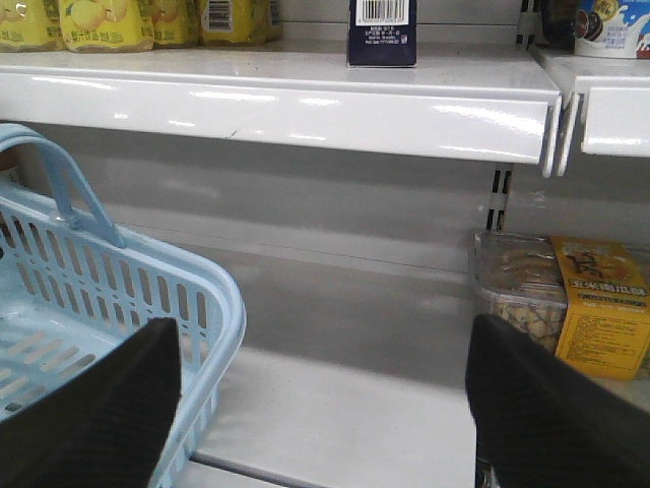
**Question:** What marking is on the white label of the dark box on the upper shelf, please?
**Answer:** It has a black-and-white barcode.

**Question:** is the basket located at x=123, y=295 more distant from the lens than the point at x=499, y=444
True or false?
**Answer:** True.

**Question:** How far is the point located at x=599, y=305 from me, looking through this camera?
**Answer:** 458 mm.

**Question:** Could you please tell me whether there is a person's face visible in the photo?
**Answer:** No, there isn't.

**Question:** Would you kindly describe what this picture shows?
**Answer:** Two dark gripper fingers reach toward a mostly empty white store shelf with a light blue slotted basket on the left, a clear tub of snacks with a yellow-orange label on the right, and packaged goods on the shelf above.

